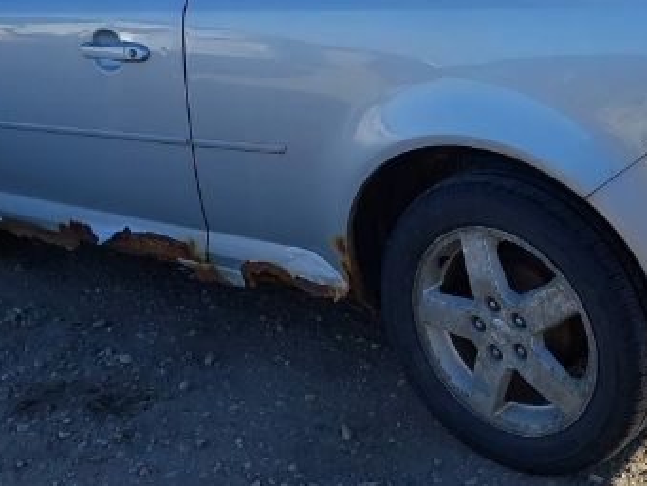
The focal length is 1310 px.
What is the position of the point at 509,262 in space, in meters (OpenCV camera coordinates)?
(0.41, 0.04, 2.90)

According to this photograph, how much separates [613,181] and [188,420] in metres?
1.44

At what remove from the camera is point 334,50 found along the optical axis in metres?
2.95

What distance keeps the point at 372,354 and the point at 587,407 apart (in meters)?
0.97

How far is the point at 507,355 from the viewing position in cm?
295

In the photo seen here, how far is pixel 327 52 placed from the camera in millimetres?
2963

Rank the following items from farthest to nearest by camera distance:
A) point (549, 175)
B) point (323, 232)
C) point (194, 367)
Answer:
point (194, 367) → point (323, 232) → point (549, 175)

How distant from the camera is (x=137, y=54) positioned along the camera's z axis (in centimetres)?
336

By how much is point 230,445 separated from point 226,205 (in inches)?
23.4

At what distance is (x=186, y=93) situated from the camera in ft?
10.8

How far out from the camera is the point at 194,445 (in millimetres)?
3377

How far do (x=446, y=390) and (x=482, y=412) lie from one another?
0.11 m

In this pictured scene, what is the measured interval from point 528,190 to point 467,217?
17 cm

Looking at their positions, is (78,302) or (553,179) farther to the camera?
(78,302)

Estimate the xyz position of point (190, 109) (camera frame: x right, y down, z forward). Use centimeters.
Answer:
(-33, -34, 329)

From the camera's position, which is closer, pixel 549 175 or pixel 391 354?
pixel 549 175

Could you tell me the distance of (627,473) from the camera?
9.79ft

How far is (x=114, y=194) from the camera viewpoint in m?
3.67

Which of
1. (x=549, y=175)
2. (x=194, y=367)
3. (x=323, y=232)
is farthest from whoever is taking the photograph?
(x=194, y=367)

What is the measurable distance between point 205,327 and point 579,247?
1.61 metres

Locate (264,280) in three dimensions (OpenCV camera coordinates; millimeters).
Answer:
(-148, 92, 3403)

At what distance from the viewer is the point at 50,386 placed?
3779 millimetres

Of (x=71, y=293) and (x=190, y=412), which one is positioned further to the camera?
(x=71, y=293)
